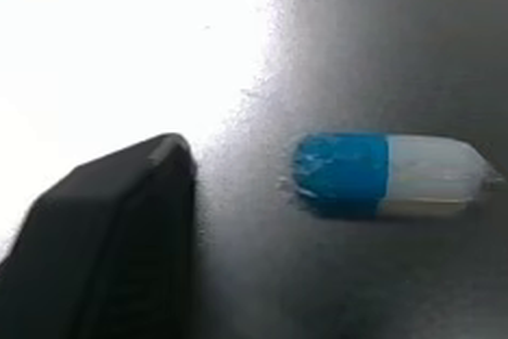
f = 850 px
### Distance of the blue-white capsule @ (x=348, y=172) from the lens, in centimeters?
Its depth is about 9.8 cm.

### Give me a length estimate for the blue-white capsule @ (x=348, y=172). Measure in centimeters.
I make the blue-white capsule @ (x=348, y=172) about 2.5 cm.

